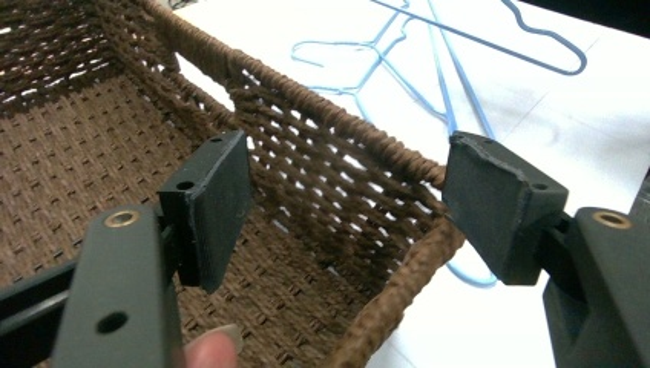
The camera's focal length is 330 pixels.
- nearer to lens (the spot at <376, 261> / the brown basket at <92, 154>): spot at <376, 261>
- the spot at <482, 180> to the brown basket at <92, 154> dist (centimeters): 30.1
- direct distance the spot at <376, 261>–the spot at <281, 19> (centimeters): 39.0
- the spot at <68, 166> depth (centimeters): 26.5
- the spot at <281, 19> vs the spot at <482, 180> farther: spot at <281, 19>
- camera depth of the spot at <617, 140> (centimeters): 32.0
